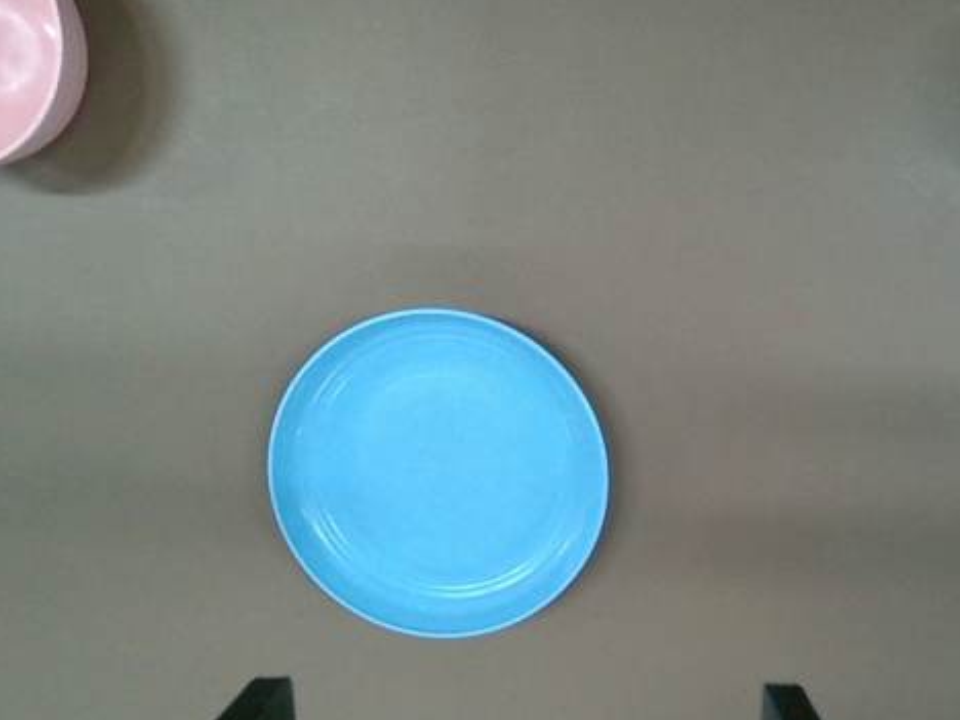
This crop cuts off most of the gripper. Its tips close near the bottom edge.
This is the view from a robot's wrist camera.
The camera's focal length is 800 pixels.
[request] what's the forward distance to the blue plate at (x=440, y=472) from the fingertips along the gripper's axis
Answer in inches. Return JSON.
[reply] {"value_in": 12.5}
[request] Is the blue plate leftwards compared to the claw? Return JSON.
[reply] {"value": true}
